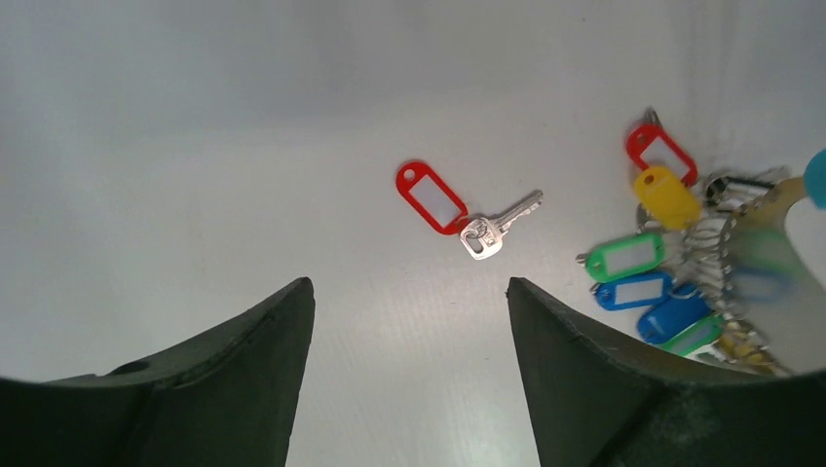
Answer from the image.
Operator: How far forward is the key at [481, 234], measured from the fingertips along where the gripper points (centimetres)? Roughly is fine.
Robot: 8 centimetres
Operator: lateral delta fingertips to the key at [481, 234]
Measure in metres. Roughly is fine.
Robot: right: 0.04 metres
